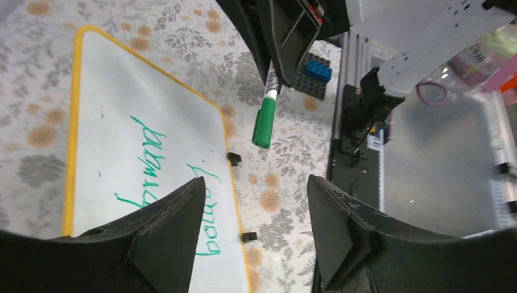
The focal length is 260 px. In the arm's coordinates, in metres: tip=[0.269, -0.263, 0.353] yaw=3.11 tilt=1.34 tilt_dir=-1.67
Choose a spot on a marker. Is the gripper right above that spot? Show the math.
Marker: at (265, 122)
Spot straight below the gripper: (211, 239)
Error right in the picture: about 0.010 m
Error up in the picture: about 0.051 m
Picture right, in the arm's axes = (cos(yaw), sin(yaw)) = (cos(3.11), sin(3.11)) = (-1.000, 0.032)
Picture up, in the arm's axes = (-sin(yaw), cos(yaw)) = (-0.032, -1.000)
Move = error right * picture right + error up * picture up = 0.010 * (-1.000, 0.032) + 0.051 * (-0.032, -1.000) = (-0.012, -0.051) m
New position = tip + move = (0.269, -0.263) + (-0.012, -0.051) = (0.257, -0.314) m
Length of the move = sqrt((-0.012)^2 + (-0.051)^2) = 0.052 m
Lined up (within 0.02 m)? 0.052 >= 0.02, so no
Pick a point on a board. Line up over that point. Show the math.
Board: at (122, 116)
Spot straight below the gripper: (211, 239)
Error right in the picture: about -0.119 m
Error up in the picture: about 0.112 m
Picture right, in the arm's axes = (cos(yaw), sin(yaw)) = (cos(3.11), sin(3.11)) = (-1.000, 0.032)
Picture up, in the arm's axes = (-sin(yaw), cos(yaw)) = (-0.032, -1.000)
Move = error right * picture right + error up * picture up = -0.119 * (-1.000, 0.032) + 0.112 * (-0.032, -1.000) = (0.115, -0.116) m
New position = tip + move = (0.269, -0.263) + (0.115, -0.116) = (0.384, -0.379) m
Length of the move = sqrt(0.115^2 + (-0.116)^2) = 0.163 m
Lined up already (within 0.02 m)? 0.163 >= 0.02, so no
